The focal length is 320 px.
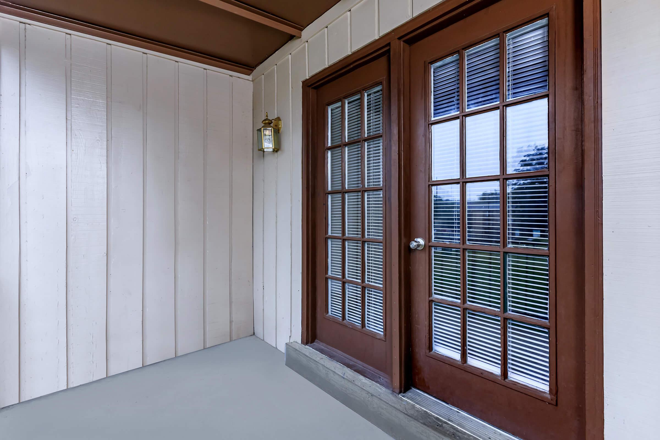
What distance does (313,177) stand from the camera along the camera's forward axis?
243cm

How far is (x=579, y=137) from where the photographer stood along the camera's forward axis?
3.99 feet

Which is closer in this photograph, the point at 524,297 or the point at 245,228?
the point at 524,297

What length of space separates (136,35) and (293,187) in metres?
1.59

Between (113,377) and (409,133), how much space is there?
8.57 ft

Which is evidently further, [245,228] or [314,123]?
[245,228]

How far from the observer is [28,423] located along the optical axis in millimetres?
1797

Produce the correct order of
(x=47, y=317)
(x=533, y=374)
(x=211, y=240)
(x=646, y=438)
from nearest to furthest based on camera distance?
(x=646, y=438), (x=533, y=374), (x=47, y=317), (x=211, y=240)

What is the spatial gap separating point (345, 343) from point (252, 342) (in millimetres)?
1090

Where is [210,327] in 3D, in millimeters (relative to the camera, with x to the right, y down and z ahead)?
(-1040, 937, 2785)

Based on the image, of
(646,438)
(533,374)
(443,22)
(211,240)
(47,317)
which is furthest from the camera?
(211,240)

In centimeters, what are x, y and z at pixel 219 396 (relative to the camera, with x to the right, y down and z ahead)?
(-70, 111, 202)

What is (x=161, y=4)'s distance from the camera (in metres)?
2.05

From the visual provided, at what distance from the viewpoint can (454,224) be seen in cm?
160

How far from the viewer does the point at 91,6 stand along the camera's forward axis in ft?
6.66

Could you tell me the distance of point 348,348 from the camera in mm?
2139

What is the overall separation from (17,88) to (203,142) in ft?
3.80

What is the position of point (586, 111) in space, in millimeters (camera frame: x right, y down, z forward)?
(923, -392, 1155)

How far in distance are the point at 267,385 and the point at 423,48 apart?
2.26 m

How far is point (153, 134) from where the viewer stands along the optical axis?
2.52 meters

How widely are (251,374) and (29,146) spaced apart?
2.11m

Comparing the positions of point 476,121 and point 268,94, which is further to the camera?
point 268,94

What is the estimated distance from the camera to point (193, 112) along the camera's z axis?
2695 mm
